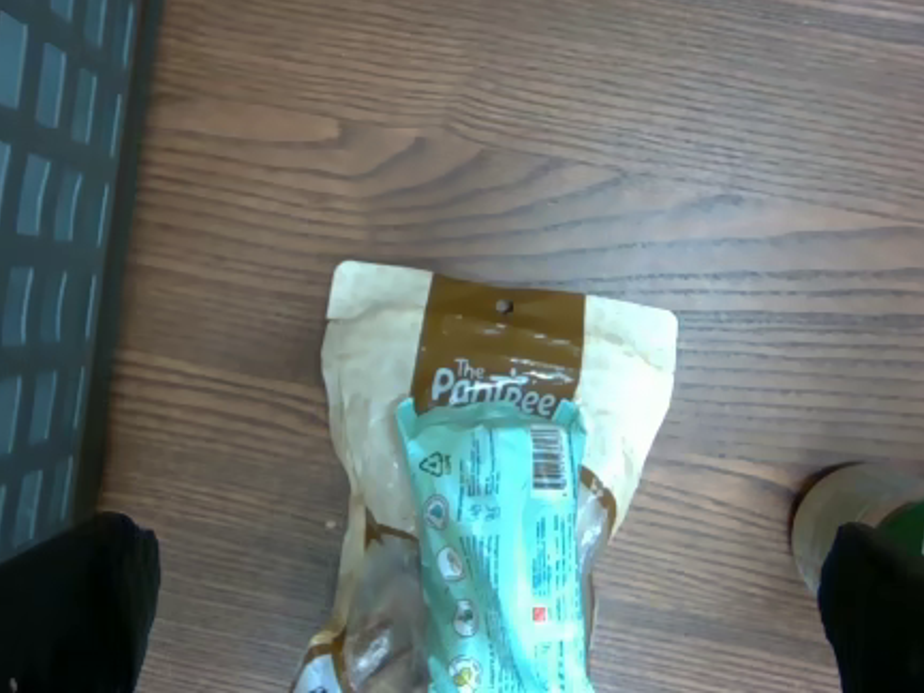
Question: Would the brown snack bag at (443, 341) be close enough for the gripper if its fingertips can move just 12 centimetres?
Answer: no

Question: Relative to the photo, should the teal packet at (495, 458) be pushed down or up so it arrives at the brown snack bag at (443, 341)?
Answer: up

